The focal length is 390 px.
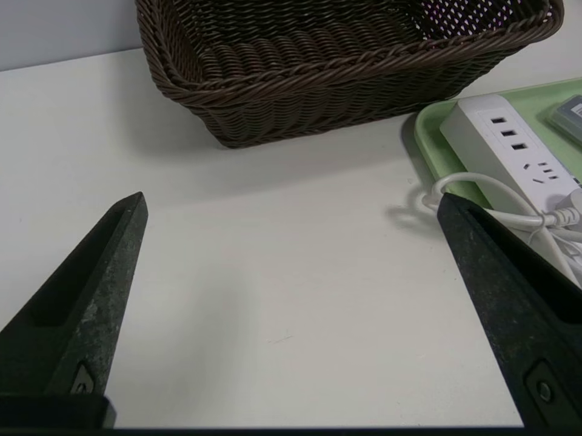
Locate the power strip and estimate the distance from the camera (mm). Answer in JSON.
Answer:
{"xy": [527, 163], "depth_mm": 297}

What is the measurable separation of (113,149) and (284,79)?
188 millimetres

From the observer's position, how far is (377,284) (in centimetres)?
28.8

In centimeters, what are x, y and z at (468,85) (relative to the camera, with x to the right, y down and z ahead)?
(17.0, -12.8, 39.0)

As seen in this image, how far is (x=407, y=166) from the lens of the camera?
33.9 centimetres

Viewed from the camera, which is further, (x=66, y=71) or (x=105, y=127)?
(x=66, y=71)

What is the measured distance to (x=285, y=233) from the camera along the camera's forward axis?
30.7 cm

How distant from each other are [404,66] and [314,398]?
224mm

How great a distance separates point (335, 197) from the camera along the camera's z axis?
0.32 meters

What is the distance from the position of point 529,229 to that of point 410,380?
0.12m

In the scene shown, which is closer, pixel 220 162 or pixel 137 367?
pixel 137 367

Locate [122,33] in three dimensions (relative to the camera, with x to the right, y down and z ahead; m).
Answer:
(-0.179, -0.197, 0.399)

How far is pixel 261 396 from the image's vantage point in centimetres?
25.0

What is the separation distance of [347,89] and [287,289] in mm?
153

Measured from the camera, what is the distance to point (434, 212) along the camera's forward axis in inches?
12.49

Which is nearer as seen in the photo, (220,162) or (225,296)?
(225,296)

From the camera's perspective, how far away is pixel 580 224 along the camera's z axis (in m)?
0.26

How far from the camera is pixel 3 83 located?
1.274 ft
